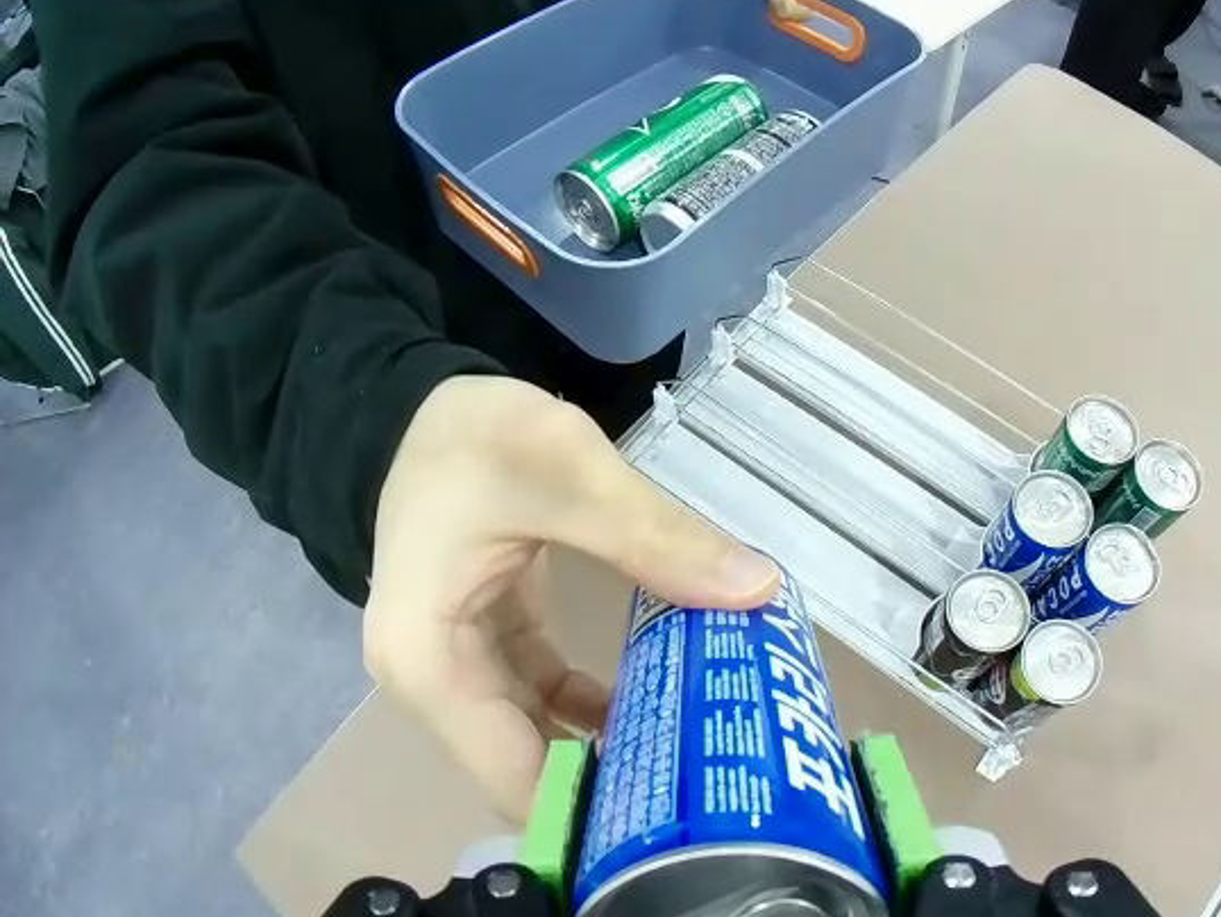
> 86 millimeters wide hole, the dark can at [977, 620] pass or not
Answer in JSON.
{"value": true}
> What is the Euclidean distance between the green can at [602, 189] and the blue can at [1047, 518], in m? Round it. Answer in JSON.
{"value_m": 0.32}
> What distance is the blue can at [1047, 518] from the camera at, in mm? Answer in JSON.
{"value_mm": 468}
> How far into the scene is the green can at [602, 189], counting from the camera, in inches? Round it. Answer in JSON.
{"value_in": 16}
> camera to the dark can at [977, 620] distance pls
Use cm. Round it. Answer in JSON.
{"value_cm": 46}
